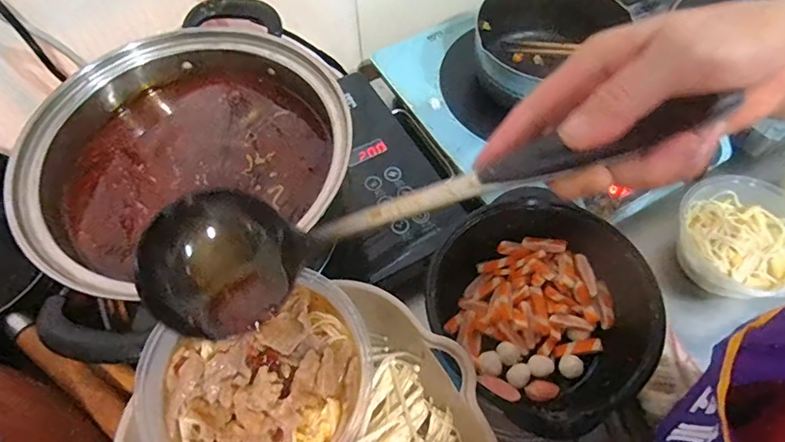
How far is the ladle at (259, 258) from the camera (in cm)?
26.6
